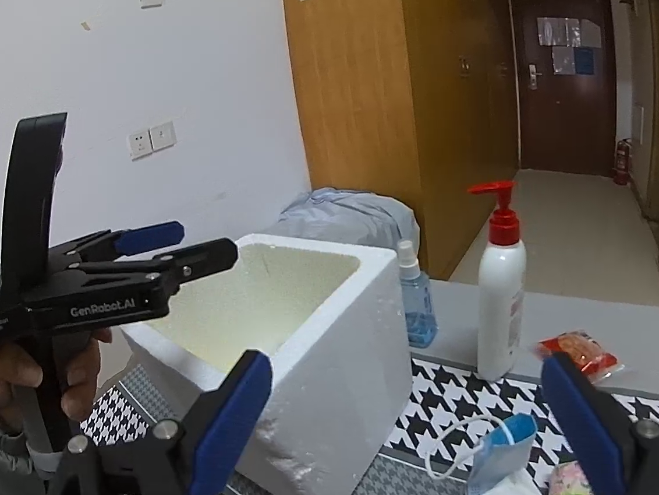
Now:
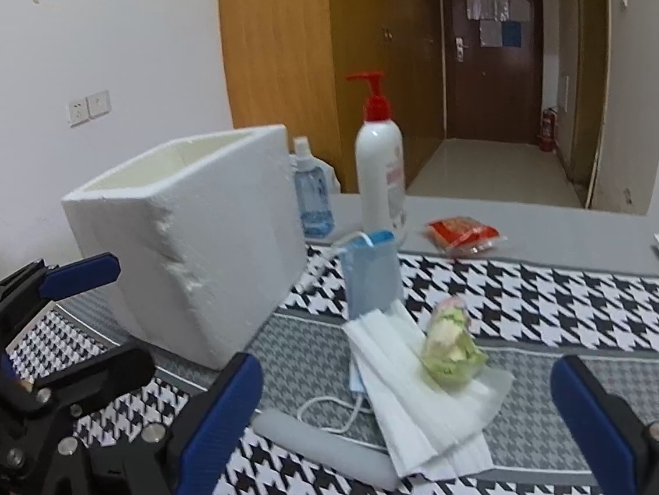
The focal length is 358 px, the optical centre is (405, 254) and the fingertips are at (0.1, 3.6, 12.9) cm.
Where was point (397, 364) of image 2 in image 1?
out of view
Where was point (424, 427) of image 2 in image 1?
out of view
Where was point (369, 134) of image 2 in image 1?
[495, 259]
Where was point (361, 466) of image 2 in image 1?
out of view
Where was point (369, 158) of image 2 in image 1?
[495, 289]
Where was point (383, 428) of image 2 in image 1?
out of view
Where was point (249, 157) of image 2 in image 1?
[361, 313]
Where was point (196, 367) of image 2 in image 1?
out of view
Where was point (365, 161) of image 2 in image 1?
[490, 291]
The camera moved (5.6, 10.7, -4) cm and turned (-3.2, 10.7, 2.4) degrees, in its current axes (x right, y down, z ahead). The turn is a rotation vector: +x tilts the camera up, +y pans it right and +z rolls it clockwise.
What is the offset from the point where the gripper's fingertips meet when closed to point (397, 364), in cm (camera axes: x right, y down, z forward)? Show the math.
Match in image 1: out of view, so can't triangulate
Depth ≈ 22.9 cm
Right of the camera ≈ -0.5 cm
Down from the camera ≈ 7.3 cm
Offset = (right, down, depth) − fingertips = (-0.5, 7.3, 22.9) − (0.1, 3.6, 12.9) = (-0.6, 3.7, 10.0) cm
Between the fingers? no
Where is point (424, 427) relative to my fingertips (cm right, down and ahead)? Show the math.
Match in image 1: out of view, so can't triangulate
Depth ≈ 19.3 cm
Right of the camera ≈ 1.1 cm
Down from the camera ≈ 10.1 cm
Offset = (right, down, depth) − fingertips = (1.1, 10.1, 19.3) − (0.1, 3.6, 12.9) = (1.0, 6.5, 6.4) cm
Between the fingers? no
